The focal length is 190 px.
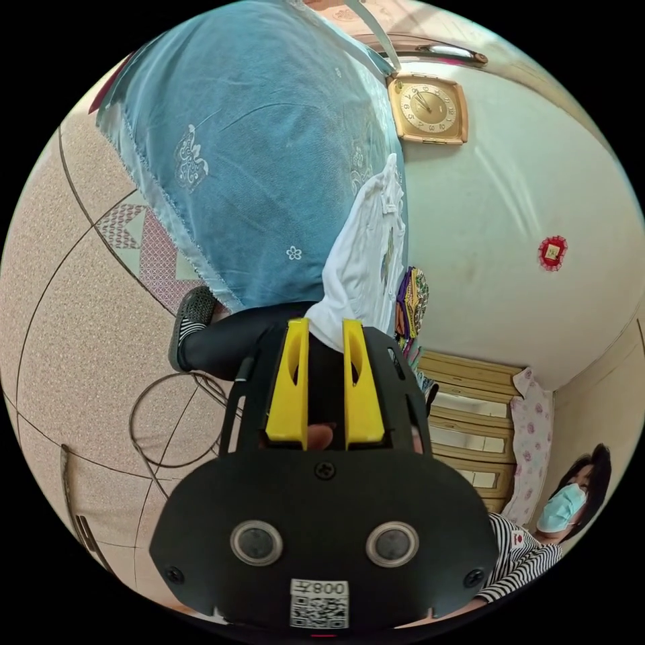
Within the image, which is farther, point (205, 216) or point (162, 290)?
point (162, 290)

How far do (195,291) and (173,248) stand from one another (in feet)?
0.47

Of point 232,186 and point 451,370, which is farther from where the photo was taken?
point 451,370

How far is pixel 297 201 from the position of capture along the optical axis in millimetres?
168

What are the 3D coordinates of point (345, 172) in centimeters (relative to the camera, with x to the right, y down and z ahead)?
(2.8, -20.6, 20.0)

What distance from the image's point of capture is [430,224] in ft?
2.88

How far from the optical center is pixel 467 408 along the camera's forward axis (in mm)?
1393

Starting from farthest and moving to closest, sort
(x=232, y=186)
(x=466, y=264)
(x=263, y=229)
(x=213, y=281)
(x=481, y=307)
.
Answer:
1. (x=481, y=307)
2. (x=466, y=264)
3. (x=213, y=281)
4. (x=263, y=229)
5. (x=232, y=186)

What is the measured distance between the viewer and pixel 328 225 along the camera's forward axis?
19.9cm

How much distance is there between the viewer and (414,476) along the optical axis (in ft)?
0.14

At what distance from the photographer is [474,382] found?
1.46 m

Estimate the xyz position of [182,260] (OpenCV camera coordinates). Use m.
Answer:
(-0.413, -0.193, 0.434)

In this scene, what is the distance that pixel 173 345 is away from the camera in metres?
0.43

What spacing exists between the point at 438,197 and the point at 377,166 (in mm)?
690

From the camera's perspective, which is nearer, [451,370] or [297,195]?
[297,195]

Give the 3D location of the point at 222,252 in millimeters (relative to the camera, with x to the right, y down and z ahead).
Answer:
(-163, -118, 261)

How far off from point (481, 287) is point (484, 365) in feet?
3.33

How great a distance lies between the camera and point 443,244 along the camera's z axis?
3.087ft

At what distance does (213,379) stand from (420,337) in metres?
1.81

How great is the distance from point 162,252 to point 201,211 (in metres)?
0.33

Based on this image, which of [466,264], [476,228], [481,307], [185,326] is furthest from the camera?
[481,307]

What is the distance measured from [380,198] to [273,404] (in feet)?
1.57

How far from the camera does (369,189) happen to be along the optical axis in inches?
11.07
